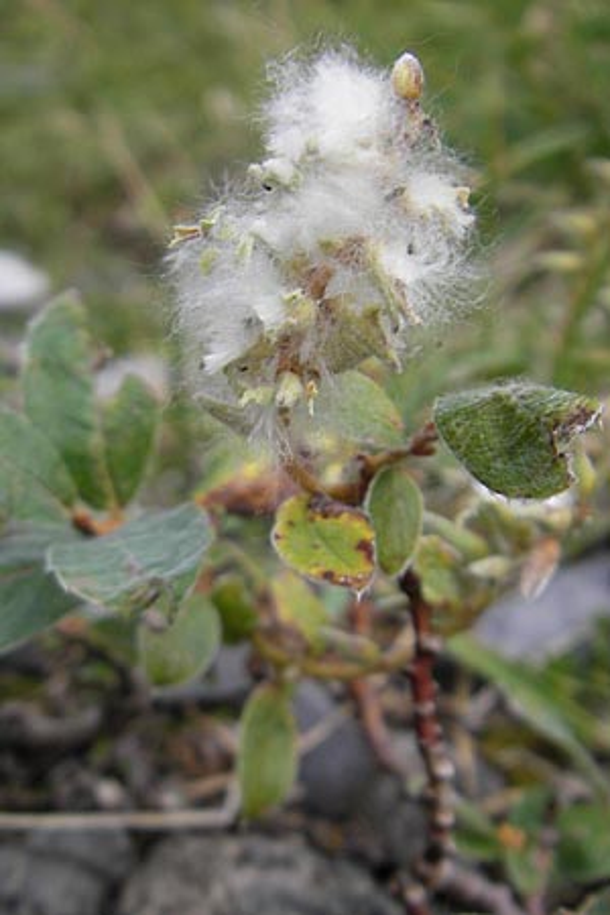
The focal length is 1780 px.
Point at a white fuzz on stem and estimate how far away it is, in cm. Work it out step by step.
Position in the image: (322, 240)
Edge pixels: (236, 407), (415, 57)
Size in the image = √((415 − 236)² + (407 − 57)²) = 393 px
Real size ≈ 3.4 cm
Distance from the camera = focal length × real size / size in the image = 1780 × 3.4 / 393 = 15.4 cm
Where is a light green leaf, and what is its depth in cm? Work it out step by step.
Position in the image: (66, 395)
Edge pixels: (47, 308), (94, 507)
Size in the image = √((94 − 47)² + (507 − 308)²) = 204 px
Real size ≈ 2.3 cm
Distance from the camera = focal length × real size / size in the image = 1780 × 2.3 / 204 = 20.1 cm
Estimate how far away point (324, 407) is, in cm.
16.0
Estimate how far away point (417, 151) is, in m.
0.15
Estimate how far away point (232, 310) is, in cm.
15.4
